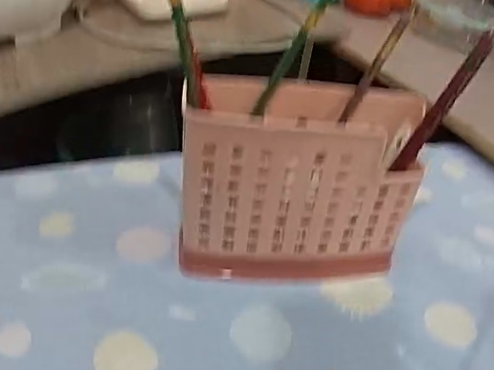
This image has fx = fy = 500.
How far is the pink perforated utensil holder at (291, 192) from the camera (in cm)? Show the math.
Physical size ~ 17.8 cm
Opposite edges: (183, 175), (419, 184)
Size in the image = sqrt((419 - 183)**2 + (184 - 175)**2) = 236 px
Depth = focal length * physical size / size in the image = 500 * 17.8 / 236 = 37.7 cm
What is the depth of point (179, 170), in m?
0.49
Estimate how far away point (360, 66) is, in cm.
70.1
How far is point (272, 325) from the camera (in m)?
0.38
